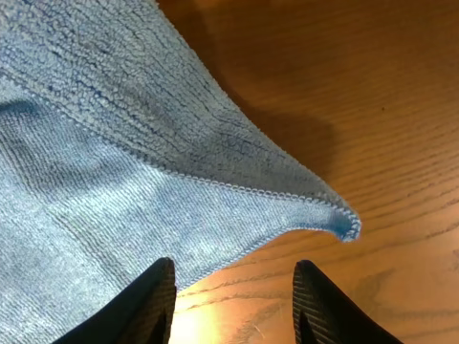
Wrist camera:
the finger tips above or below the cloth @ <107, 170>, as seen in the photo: Below.
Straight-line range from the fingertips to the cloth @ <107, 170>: 100 mm.
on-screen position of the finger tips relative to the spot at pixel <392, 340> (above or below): Above.
